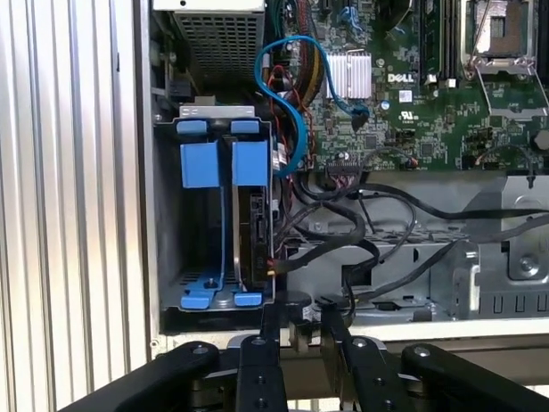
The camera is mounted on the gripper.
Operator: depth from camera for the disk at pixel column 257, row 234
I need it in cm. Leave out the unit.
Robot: 22.1
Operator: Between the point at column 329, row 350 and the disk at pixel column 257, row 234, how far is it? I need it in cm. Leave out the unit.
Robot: 10.2
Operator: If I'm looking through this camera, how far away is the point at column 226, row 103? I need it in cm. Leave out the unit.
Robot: 34.4
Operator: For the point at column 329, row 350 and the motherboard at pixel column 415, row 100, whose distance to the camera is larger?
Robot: motherboard at pixel column 415, row 100
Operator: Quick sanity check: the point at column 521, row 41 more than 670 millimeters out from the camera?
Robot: no
